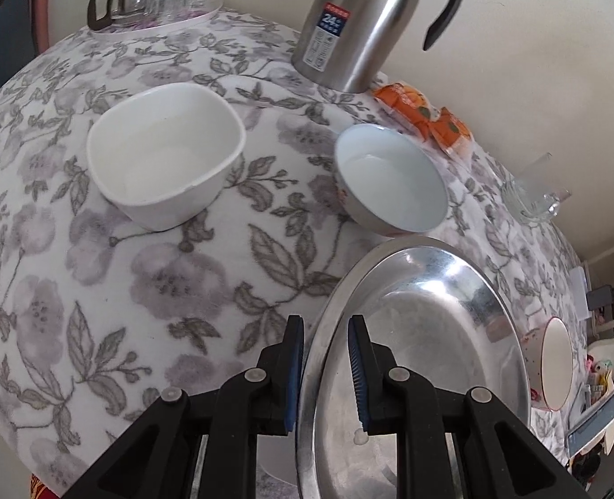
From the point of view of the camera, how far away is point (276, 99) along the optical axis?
0.279 metres

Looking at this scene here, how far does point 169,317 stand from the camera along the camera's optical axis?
0.168 metres

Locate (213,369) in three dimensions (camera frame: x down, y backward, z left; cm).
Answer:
(8.0, -16.4, 6.4)

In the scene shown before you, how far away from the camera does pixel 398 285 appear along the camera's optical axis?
16.1cm

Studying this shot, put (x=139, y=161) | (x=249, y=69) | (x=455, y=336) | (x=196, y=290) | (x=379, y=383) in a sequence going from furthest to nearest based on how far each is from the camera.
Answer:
(x=249, y=69) > (x=139, y=161) > (x=196, y=290) > (x=455, y=336) > (x=379, y=383)

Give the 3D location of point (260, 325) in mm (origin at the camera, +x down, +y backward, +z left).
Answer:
(54, -186, 33)

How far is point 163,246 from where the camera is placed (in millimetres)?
186

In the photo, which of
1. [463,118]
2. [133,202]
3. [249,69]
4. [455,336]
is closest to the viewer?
[133,202]

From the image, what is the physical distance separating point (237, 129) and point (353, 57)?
0.222 meters

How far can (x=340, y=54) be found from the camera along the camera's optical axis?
0.917 ft

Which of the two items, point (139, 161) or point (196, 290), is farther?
point (139, 161)

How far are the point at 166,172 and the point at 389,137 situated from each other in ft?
0.681

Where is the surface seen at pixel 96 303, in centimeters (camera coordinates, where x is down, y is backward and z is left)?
(3.8, -15.2, 15.4)

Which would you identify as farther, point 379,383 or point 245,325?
point 245,325

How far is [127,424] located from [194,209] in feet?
0.537

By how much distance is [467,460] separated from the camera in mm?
49

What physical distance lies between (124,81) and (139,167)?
16.3cm

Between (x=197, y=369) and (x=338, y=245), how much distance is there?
149 millimetres

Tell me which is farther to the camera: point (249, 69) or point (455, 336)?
point (249, 69)

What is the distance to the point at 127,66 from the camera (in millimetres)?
246

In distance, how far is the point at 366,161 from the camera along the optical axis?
0.238m

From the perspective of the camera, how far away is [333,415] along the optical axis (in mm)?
117

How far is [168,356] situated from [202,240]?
3.51 inches
